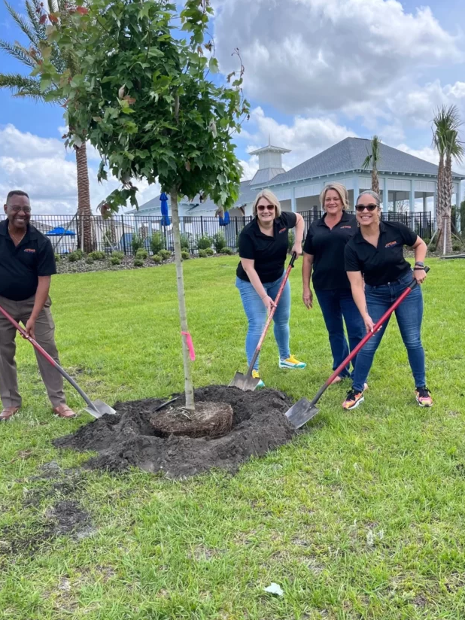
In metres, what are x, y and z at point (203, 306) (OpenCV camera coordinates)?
(-0.57, -0.06, 10.18)

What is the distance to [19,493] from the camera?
3313mm

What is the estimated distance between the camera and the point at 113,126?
345 cm

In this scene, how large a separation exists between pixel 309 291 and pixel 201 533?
10.6ft

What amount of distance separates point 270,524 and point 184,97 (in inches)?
113

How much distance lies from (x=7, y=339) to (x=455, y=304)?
6951 millimetres

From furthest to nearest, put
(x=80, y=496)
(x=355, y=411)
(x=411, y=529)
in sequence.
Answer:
(x=355, y=411), (x=80, y=496), (x=411, y=529)

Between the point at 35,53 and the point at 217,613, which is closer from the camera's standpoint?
the point at 217,613

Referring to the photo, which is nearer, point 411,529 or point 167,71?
point 411,529

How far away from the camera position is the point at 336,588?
230cm

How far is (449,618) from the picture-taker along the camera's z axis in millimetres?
2110

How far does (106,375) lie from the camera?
19.9 ft

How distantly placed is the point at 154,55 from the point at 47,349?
279 cm

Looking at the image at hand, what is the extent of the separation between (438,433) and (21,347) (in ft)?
19.5

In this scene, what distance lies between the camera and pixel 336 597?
225cm

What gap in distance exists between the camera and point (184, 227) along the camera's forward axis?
1047 inches

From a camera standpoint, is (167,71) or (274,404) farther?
(274,404)

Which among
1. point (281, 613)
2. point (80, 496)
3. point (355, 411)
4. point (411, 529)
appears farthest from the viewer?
point (355, 411)

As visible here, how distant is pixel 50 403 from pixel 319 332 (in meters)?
3.90

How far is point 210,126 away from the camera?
145 inches

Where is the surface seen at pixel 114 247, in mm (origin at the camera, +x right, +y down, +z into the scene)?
(-4943, -2594, 21705)

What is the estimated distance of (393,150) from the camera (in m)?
28.5

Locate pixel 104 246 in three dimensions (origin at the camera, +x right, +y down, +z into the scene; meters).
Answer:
(-5.40, -2.68, 21.90)
